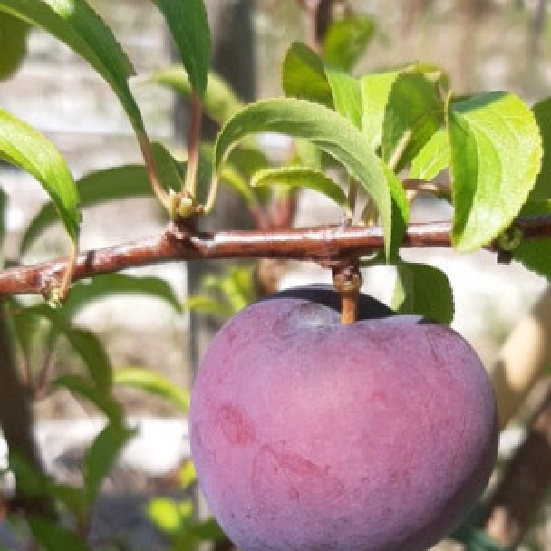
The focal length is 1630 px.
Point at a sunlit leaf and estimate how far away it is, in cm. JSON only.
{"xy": [490, 165], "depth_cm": 29.6}
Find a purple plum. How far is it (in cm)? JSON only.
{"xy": [339, 432], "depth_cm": 30.8}
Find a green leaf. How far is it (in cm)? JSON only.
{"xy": [328, 144], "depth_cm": 29.8}
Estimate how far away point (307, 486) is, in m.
0.313
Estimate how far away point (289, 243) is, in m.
0.310
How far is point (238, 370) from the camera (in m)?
0.318
